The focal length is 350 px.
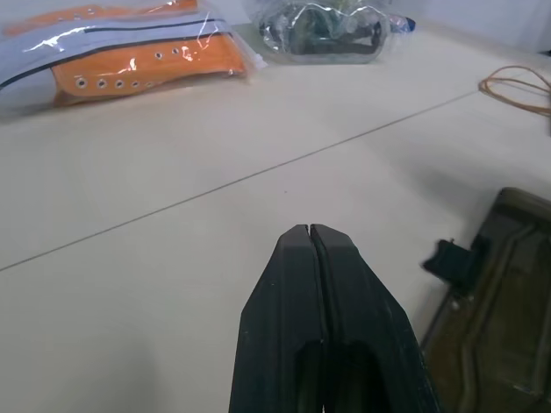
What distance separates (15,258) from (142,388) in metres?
0.11

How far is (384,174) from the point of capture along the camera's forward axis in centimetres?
28.4

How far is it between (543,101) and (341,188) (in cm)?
37.3

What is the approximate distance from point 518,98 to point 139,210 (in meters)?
0.48

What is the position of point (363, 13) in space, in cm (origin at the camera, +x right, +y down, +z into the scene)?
(11.6, -25.5, 45.3)

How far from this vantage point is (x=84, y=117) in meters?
0.31

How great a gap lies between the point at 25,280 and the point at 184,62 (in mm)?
252

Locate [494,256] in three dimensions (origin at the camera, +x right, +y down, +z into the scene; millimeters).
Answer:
(136, 31, 211)

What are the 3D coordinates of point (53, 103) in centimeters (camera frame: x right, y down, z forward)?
(-19.6, -9.1, 30.2)

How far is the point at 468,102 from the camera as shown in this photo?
0.42 meters

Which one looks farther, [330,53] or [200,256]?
[330,53]

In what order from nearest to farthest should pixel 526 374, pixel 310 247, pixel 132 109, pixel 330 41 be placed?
pixel 310 247
pixel 526 374
pixel 132 109
pixel 330 41

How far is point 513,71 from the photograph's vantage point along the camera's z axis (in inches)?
20.56

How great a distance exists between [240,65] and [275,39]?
8.4 cm

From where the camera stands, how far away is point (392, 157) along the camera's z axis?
0.30 meters

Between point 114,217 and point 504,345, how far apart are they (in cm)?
23.1

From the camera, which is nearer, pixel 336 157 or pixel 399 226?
pixel 399 226

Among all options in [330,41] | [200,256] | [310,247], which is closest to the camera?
[310,247]

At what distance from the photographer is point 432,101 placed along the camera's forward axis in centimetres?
41.1

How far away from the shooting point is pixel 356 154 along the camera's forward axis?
0.30 meters

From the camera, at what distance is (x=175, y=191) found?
0.806 ft

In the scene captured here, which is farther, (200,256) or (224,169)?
(224,169)

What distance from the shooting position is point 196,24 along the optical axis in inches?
14.08
